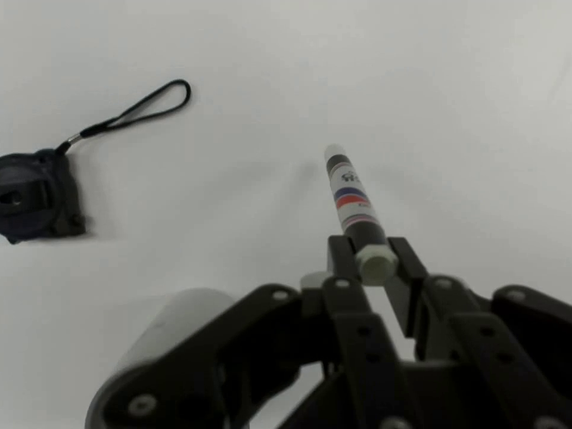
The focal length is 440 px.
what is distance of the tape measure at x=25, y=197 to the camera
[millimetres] approximately 300 millimetres
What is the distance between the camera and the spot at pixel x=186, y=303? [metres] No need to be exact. approximately 0.31 metres
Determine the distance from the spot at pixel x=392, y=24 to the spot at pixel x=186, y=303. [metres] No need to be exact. approximately 0.26 metres
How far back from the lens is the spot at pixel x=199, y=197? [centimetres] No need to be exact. approximately 34 centimetres
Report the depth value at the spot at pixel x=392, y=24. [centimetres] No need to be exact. approximately 33 centimetres
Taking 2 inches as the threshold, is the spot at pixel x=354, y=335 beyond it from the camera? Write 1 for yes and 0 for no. 1
